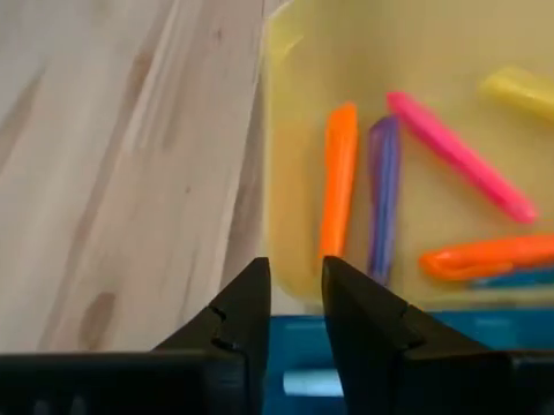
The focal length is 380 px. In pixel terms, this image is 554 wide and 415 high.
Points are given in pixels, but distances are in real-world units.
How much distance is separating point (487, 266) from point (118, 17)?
316 millimetres

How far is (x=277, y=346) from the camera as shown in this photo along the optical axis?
16.6cm

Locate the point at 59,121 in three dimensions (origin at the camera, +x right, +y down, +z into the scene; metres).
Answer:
(-0.157, -0.062, 0.261)

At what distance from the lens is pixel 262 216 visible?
19.9 centimetres

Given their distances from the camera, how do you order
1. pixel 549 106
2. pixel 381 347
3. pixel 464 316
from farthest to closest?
1. pixel 549 106
2. pixel 464 316
3. pixel 381 347

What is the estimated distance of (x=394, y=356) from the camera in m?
0.06

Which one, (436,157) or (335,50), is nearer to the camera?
(436,157)

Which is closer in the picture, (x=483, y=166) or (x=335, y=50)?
(x=483, y=166)

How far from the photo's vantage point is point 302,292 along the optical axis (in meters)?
0.18

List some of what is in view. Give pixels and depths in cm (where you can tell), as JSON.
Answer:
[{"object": "yellow tray", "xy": [287, 46]}, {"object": "blue tray", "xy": [534, 329], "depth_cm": 14.7}]

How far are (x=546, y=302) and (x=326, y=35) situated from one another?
0.19 meters

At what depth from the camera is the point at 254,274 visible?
9.1 cm

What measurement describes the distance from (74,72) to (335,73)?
0.656 ft

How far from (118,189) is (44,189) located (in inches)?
2.18

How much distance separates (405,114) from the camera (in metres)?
0.20

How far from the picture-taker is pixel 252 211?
7.93 inches

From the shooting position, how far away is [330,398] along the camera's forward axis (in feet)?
0.50

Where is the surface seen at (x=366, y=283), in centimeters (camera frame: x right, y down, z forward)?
(2.0, 1.7, 8.7)
